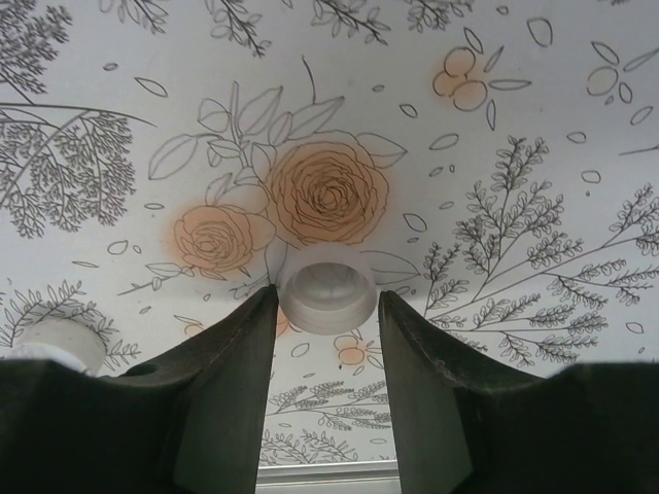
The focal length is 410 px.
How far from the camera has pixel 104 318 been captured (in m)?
0.15

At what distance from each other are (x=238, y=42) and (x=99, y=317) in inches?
4.52

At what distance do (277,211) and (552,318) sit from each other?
115 millimetres

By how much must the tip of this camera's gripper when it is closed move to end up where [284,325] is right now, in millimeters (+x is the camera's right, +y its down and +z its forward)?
(-17, 12, 9)

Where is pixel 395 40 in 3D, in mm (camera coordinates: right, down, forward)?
(17, -54, 107)

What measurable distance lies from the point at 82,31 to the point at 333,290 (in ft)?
0.34

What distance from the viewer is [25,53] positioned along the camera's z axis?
0.350 feet

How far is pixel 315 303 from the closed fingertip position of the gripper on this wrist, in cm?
0.7

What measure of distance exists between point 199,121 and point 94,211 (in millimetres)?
48

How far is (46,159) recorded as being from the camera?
0.12 meters

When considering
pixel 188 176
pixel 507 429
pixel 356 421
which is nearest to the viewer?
pixel 507 429

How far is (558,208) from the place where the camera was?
133mm

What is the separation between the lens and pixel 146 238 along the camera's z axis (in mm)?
137

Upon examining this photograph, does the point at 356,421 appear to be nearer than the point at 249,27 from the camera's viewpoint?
No

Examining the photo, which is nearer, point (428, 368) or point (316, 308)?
point (428, 368)

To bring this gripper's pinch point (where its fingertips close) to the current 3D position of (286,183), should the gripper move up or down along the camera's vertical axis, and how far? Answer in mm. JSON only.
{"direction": "up", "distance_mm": 39}

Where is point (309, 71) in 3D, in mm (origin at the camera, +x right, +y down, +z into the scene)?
(-6, -48, 110)

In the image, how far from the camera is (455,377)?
0.07 metres

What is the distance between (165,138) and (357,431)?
156 mm

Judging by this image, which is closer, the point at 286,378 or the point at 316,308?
the point at 316,308

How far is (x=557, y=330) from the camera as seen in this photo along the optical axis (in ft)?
0.53

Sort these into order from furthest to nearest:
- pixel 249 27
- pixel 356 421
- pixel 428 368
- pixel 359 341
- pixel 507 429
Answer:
pixel 356 421 → pixel 359 341 → pixel 249 27 → pixel 428 368 → pixel 507 429

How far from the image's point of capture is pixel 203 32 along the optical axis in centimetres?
10.5

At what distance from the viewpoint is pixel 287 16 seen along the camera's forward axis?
0.340ft

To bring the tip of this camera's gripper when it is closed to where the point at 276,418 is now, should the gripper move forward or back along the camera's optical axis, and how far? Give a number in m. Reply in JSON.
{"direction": "forward", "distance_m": 0.039}

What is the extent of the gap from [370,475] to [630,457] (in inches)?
8.47

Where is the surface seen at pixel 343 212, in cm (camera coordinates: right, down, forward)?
(0.4, -1.1, 13.3)
